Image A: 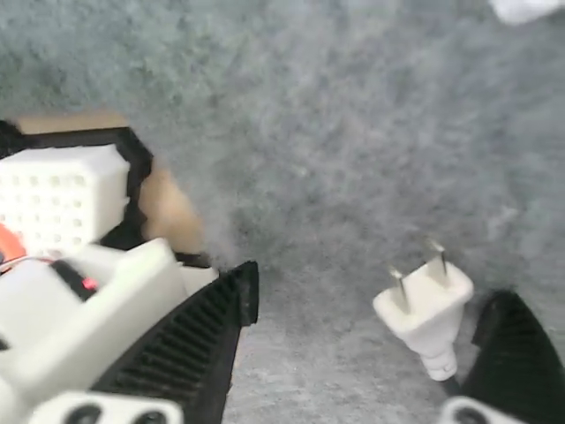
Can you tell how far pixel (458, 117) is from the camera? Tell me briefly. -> 93 millimetres or so.
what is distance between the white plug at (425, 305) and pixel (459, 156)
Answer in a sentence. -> The distance is about 41 millimetres.
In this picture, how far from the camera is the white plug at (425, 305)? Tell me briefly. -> Maybe 110 millimetres.
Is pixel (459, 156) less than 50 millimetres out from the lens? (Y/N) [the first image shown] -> N
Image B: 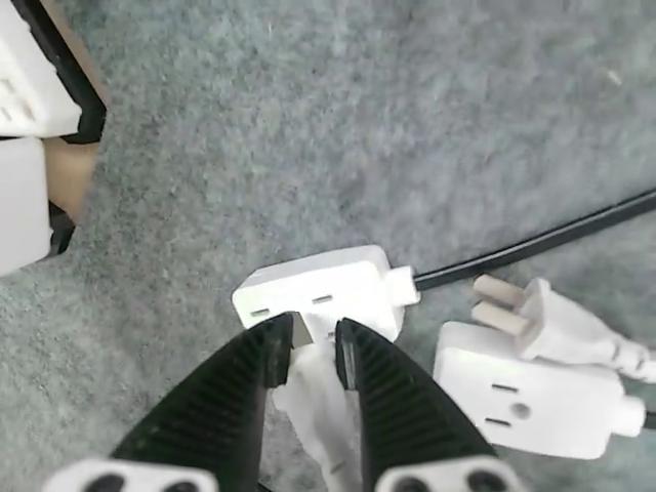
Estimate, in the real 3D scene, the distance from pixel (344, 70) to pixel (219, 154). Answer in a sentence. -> It's about 49 millimetres.
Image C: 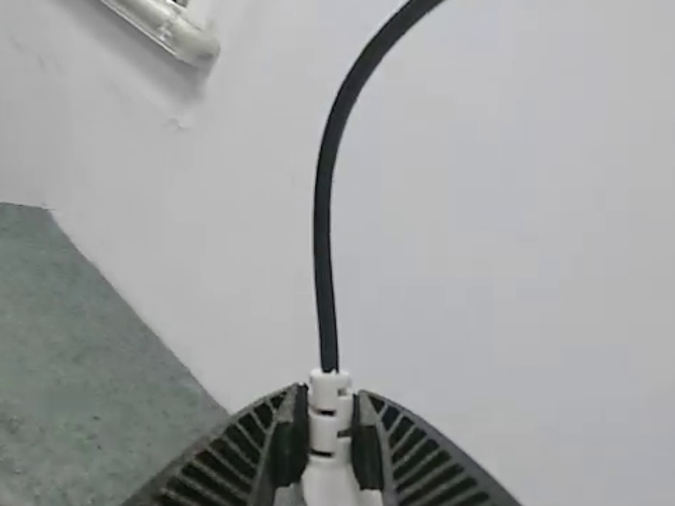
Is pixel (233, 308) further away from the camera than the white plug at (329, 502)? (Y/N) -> Y
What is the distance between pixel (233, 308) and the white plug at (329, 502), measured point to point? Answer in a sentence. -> It's about 469 millimetres.
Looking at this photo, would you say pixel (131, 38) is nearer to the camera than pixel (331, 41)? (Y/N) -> N
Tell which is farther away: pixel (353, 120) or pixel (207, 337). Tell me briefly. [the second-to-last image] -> Pixel (207, 337).
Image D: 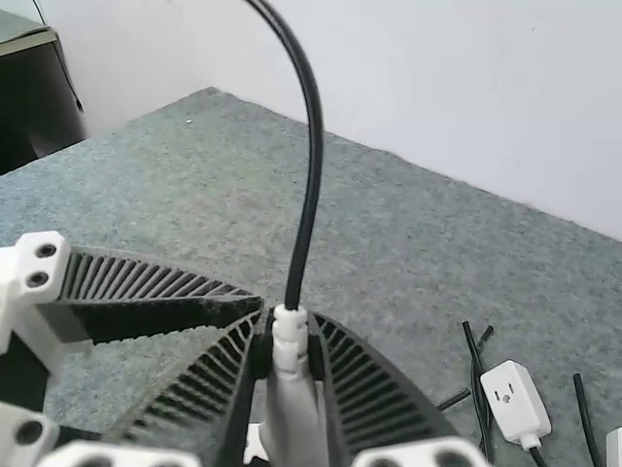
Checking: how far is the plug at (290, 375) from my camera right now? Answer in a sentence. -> Its depth is about 113 millimetres.
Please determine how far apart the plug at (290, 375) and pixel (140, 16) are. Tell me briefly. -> Close to 826 millimetres.
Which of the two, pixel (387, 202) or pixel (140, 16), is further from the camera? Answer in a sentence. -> Pixel (140, 16) lies farther out.
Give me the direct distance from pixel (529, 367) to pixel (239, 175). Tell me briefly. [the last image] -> Roughly 369 millimetres in a straight line.
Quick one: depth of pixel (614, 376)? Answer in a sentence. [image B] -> I'd estimate 128 millimetres.
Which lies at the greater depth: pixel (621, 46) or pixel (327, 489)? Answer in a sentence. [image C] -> It would be pixel (621, 46).
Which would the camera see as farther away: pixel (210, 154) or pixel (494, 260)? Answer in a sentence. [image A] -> It would be pixel (210, 154).
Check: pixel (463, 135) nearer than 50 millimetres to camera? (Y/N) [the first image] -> N
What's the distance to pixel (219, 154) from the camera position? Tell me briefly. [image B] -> 150 millimetres, roughly.
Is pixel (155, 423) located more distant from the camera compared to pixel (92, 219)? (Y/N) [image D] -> N
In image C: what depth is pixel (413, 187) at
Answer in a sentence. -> I'd estimate 482 millimetres.
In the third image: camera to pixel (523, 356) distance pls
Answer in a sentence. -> I'd estimate 440 millimetres.
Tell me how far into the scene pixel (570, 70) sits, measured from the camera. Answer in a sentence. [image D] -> Pixel (570, 70) sits about 403 millimetres away.
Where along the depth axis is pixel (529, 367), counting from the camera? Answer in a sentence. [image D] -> I'd say 345 millimetres.
